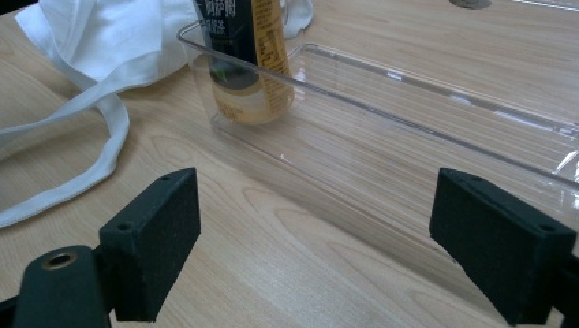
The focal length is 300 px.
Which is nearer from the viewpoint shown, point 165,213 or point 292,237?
point 165,213

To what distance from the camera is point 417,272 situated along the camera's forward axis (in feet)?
0.529

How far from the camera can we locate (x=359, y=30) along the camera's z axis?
337 millimetres

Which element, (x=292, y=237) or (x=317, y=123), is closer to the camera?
(x=292, y=237)

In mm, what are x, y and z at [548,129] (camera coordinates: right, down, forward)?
(197, -26, 223)

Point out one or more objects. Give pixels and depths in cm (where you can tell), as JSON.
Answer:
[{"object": "white strap", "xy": [83, 183], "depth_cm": 21.1}, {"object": "clear plastic tray", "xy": [437, 137]}]

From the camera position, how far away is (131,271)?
6.5cm

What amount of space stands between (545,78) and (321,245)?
259mm

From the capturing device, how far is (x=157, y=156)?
22.9cm

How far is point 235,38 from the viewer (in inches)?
7.00

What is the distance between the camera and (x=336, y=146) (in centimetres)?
22.3

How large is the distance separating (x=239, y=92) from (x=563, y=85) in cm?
27.7

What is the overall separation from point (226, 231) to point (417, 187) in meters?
0.127

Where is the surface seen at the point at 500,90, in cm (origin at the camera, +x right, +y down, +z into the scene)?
(18.3, -6.3, 25.5)

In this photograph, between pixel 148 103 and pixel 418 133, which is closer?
pixel 418 133

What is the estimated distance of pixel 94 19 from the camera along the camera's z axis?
326 millimetres

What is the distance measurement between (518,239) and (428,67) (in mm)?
257

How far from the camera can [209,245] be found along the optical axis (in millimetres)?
178
